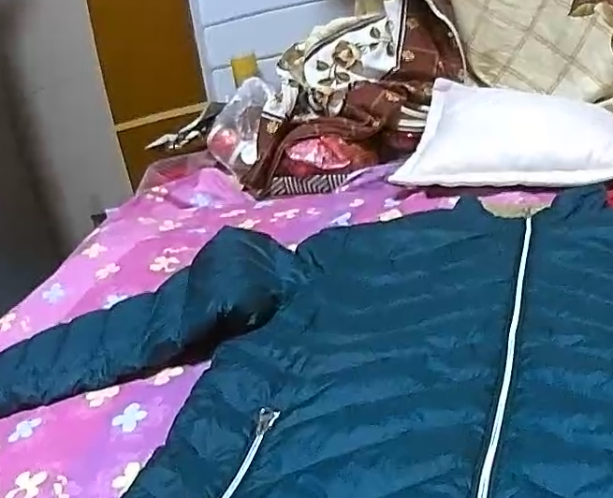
Prompt: Do you see a white pillow anywhere?
Response: yes

Prompt: camera to the teal quilted jacket at pixel (503, 458) distance pls
(Unit: centimeters)
Response: That's 34.0 cm.

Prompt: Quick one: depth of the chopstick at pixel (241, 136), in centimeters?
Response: I can't find the chopstick in this picture.

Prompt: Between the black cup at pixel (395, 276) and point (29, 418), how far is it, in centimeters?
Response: There isn't a black cup in this view.

